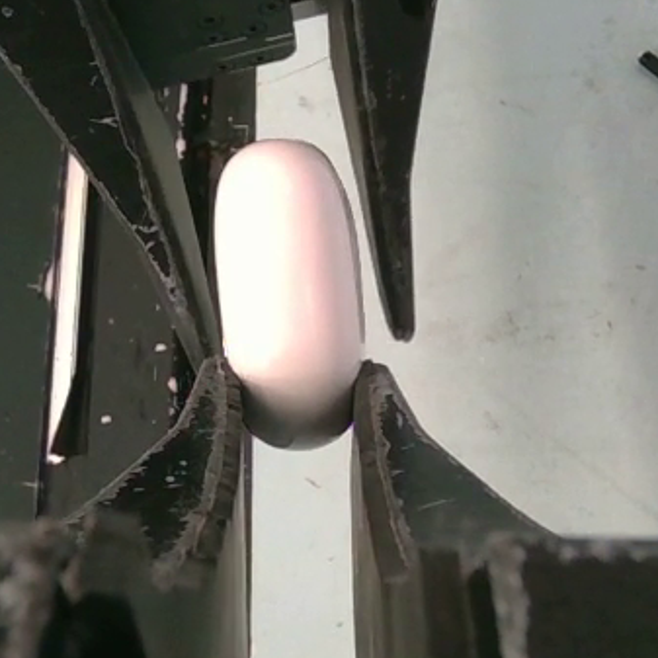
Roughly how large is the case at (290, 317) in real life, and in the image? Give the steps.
Actual size ≈ 5.2 cm
Edges: (275, 139), (302, 450)
Size in the image = √((302 − 275)² + (450 − 139)²) = 312 px
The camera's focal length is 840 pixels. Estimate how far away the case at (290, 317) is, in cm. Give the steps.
Distance from the camera = focal length × actual size ÷ size in the image = 840 × 5.2 ÷ 312 = 14.0 cm
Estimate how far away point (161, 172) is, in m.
0.178
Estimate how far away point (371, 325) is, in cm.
35.0
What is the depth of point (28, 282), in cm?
38.9
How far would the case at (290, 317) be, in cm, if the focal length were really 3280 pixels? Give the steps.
Distance from the camera = focal length × actual size ÷ size in the image = 3280 × 5.2 ÷ 312 = 54.7 cm
